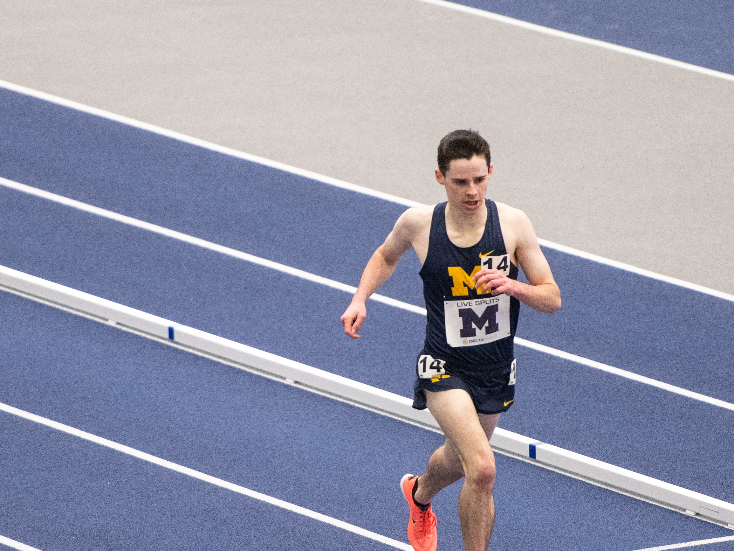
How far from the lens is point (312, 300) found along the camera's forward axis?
25.5 m

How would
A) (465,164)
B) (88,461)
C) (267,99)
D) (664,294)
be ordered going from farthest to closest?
(267,99) > (664,294) > (88,461) > (465,164)

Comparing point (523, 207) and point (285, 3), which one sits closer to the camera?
point (523, 207)

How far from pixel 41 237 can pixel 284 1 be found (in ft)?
26.7

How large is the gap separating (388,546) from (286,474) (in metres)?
1.38

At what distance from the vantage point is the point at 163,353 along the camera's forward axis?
79.6 ft

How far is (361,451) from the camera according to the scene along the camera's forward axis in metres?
22.2

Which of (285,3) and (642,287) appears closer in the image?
(642,287)

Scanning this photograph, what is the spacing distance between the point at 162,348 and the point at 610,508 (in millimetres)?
3918

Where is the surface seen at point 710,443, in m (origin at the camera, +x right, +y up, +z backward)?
(1.50, -0.73, -22.22)

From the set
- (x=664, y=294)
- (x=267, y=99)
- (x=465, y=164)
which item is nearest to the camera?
(x=465, y=164)

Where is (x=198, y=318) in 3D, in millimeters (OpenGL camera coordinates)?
(-824, -213, -24928)

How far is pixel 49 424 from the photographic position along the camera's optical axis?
2248cm

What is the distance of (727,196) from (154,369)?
18.0 ft

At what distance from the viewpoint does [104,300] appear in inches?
993

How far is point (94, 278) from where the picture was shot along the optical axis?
84.8 ft

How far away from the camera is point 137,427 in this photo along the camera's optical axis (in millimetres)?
22452

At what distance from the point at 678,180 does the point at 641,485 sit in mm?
7646

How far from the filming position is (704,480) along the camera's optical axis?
70.4 ft

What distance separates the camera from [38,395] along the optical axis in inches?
910

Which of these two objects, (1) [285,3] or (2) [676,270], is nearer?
(2) [676,270]

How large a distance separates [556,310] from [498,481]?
2.55 metres

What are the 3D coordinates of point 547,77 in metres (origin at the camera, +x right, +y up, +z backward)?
(1.13, 1.24, -32.03)
